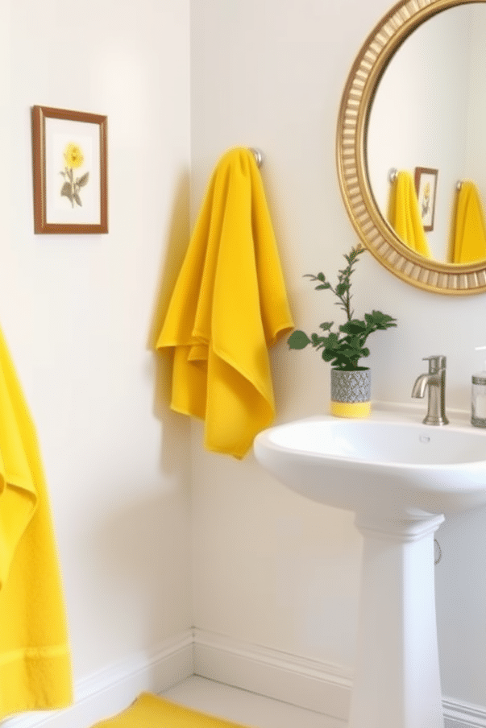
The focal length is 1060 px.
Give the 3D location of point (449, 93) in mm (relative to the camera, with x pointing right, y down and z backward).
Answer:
(448, -589, -2319)

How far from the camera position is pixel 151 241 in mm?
2653

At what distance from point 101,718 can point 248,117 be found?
5.04ft

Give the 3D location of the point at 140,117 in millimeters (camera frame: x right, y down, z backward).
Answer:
(-250, -602, -2594)

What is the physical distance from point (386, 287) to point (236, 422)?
0.50 metres

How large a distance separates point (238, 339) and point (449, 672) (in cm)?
92

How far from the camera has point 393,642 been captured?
2.22m

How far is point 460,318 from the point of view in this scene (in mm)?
2374

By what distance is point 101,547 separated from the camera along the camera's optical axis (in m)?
2.59

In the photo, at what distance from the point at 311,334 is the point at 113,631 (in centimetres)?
89

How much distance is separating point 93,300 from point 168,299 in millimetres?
278

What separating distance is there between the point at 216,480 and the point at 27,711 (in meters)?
0.83

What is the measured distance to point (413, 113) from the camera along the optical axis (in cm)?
238

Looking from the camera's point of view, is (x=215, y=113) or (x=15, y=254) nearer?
(x=15, y=254)

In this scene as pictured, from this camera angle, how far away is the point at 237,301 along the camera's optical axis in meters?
2.53

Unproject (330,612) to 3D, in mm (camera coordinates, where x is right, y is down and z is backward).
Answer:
(218, 624, -2656)

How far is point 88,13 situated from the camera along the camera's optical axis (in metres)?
2.42

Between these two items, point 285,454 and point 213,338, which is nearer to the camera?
point 285,454

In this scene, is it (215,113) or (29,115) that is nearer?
(29,115)

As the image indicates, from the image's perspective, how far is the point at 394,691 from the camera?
2219mm

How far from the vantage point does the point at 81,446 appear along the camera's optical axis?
2511 millimetres
